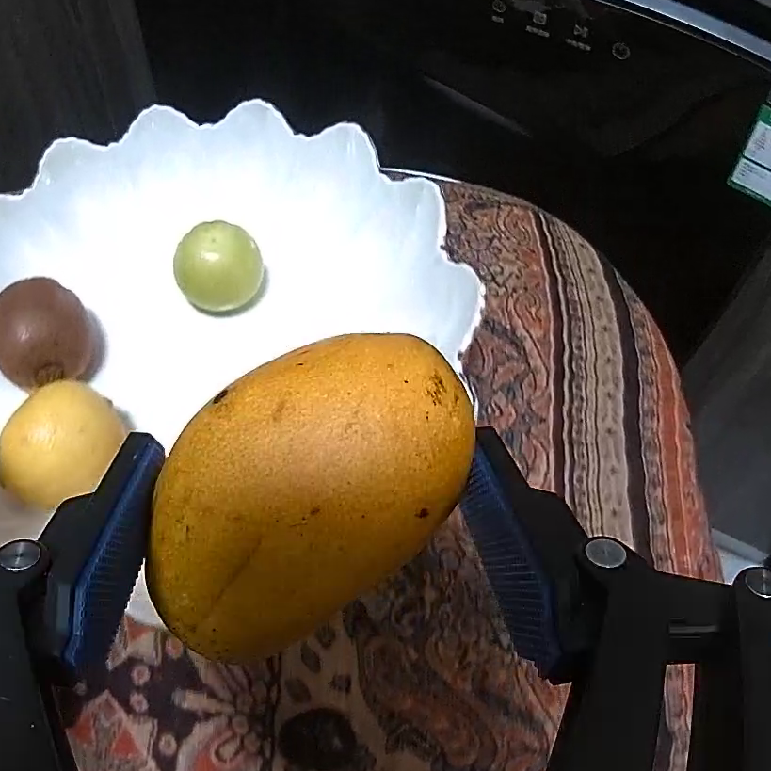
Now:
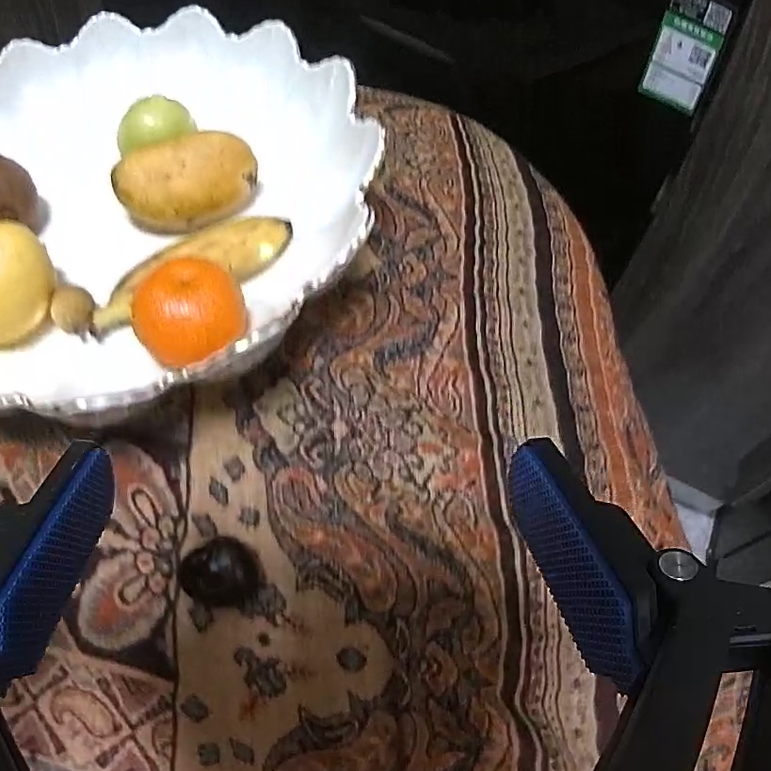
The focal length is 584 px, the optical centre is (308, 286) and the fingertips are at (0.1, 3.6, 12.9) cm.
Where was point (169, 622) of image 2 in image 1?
out of view
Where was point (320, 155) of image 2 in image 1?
[405, 293]
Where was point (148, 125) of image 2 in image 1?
[208, 261]
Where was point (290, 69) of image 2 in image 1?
[368, 180]
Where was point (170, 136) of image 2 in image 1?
[233, 273]
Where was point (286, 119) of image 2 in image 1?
[365, 240]
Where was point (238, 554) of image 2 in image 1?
[335, 725]
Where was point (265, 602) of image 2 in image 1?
[357, 761]
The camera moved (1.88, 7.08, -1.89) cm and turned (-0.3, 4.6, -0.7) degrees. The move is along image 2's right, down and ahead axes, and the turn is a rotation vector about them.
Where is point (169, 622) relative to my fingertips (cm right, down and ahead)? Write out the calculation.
In image 1: out of view, so can't triangulate
Estimated depth: about 19.1 cm
Right of the camera: about -5.3 cm
Down from the camera: about 12.8 cm
Offset = (right, down, depth) - fingertips = (-5.3, 12.8, 19.1) - (0.1, 3.6, 12.9) = (-5.4, 9.2, 6.2) cm
Between the fingers? no
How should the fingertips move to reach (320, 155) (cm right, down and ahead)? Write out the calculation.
In image 1: (405, 293)
Lens distortion: small
Corrected for the turn = (405, 293) rotated by (0.3, -4.6, 0.7) degrees = (357, 291)
Parallax in y = 291 - 155 = 136 px
Pixels from centre = 291 - 286 = 5 px
Depth = (focal length * move down - pixels from centre * move ahead) / parallax = (584 * 7.08 - 5 * (-1.89)) / 136 = (4134.72 - (-9.45)) / 136 = 4144.17 / 136 = 30.5 cm
Right of the camera = (x - centre x) * depth / focal length = (320 - 308) * 30.5 / 584 = 0.6 cm
Down from the camera = (y - centre y) * depth / focal length = (155 - 286) * 30.5 / 584 = -6.8 cm
Offset = (right, down, depth) - fingertips = (0.6, -6.8, 30.5) - (0.1, 3.6, 12.9) = (0.5, -10.4, 17.6) cm
Between the fingers? no
